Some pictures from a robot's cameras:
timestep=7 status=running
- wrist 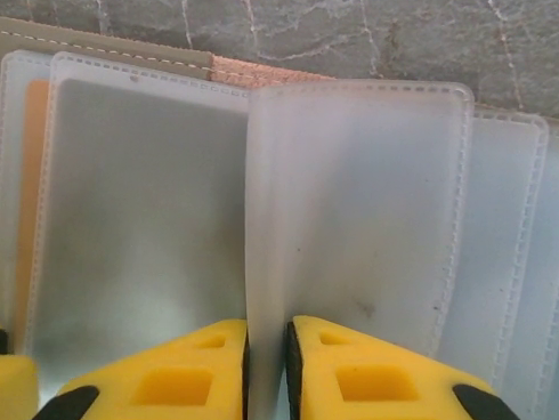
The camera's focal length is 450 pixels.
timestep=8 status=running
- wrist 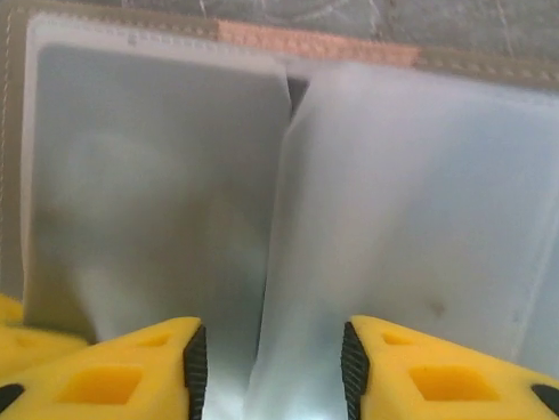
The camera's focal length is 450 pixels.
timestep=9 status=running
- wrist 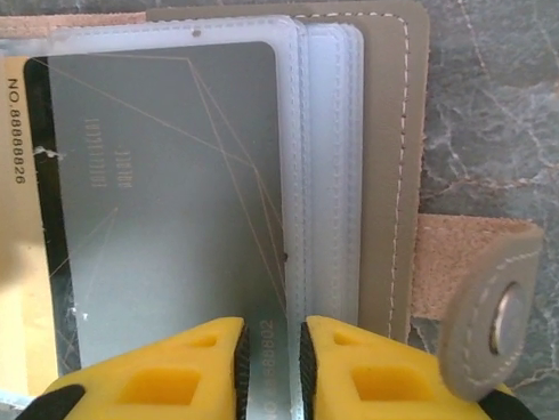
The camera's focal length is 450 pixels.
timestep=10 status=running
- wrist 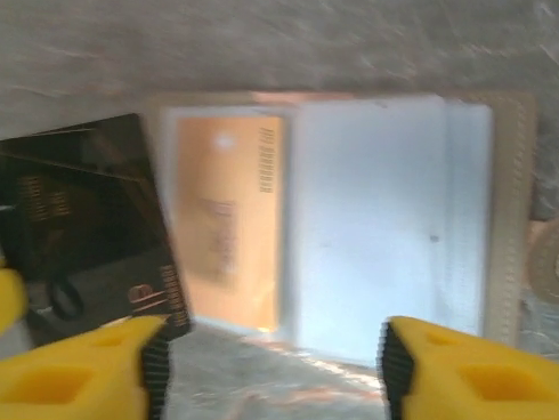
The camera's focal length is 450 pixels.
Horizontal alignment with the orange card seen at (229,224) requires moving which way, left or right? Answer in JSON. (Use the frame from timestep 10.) {"estimate": "left"}
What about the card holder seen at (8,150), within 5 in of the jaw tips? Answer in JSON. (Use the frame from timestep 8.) {"estimate": true}
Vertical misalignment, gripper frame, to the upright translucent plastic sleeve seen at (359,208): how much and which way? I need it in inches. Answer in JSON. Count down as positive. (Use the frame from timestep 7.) {"down_in": -1.1}
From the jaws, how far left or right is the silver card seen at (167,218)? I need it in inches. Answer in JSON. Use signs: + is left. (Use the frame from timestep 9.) {"left_in": 0.9}
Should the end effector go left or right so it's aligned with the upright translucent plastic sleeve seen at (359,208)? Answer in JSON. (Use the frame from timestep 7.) {"estimate": "right"}
